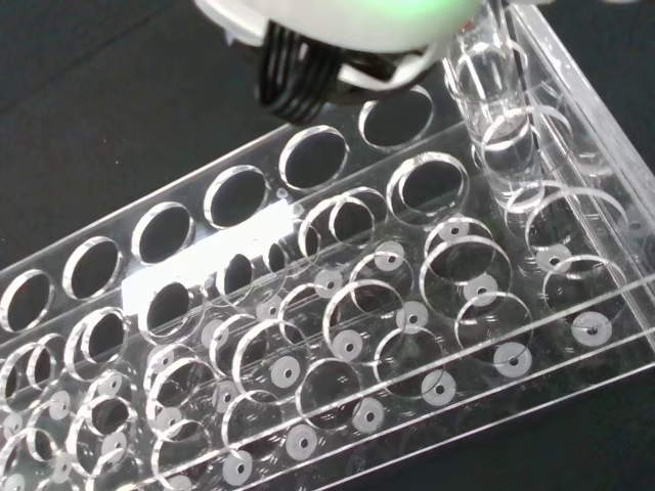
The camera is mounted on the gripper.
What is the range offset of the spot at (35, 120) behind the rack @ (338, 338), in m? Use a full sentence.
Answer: Compared with the rack @ (338, 338), the spot at (35, 120) is farther from the lens by 0.129 metres.
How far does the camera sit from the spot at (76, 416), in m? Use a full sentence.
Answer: The depth at the spot at (76, 416) is 0.251 metres.
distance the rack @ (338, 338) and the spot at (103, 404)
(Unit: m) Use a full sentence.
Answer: Between the rack @ (338, 338) and the spot at (103, 404), the distance is 0.101 metres.
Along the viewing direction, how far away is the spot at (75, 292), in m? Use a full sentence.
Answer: Looking through the camera, the spot at (75, 292) is about 0.280 metres away.
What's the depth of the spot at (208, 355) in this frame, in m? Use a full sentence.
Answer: The range from the camera to the spot at (208, 355) is 0.238 metres.
